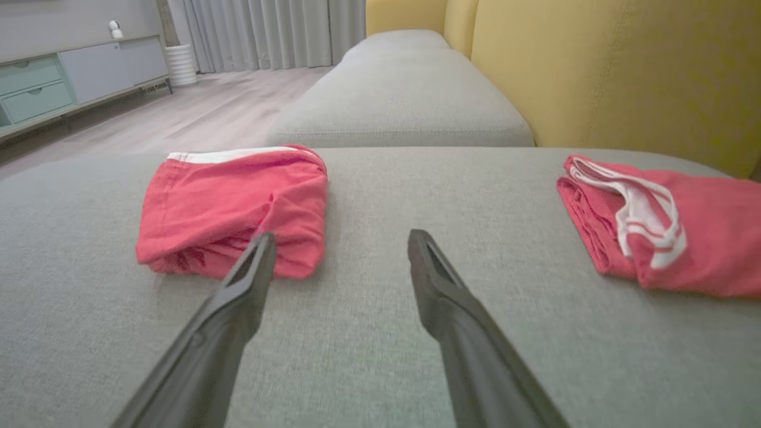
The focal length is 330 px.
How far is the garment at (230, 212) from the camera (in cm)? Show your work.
Actual span: about 14.6 cm
Edges: (142, 212), (324, 212)
Apparent span = 324 - 142 = 182 px
Distance from the camera = focal length * actual span / apparent span = 330 * 14.6 / 182 = 26.5 cm
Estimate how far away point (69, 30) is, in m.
2.29
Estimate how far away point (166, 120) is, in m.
2.25
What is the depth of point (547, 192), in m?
0.32
